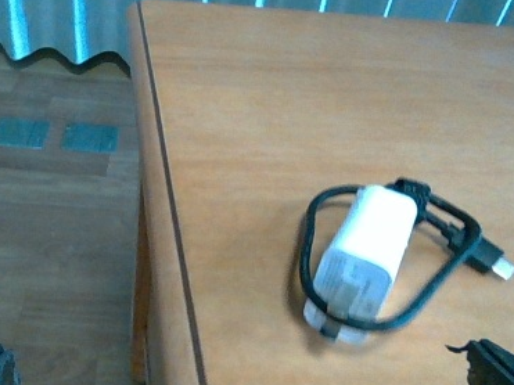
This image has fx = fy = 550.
Would lining up on the charger at (366, 256) mean heading right? Yes
Work out how far the charger at (366, 256) is from the camera's viewpoint. (in cm) Leave out the unit. 18.4
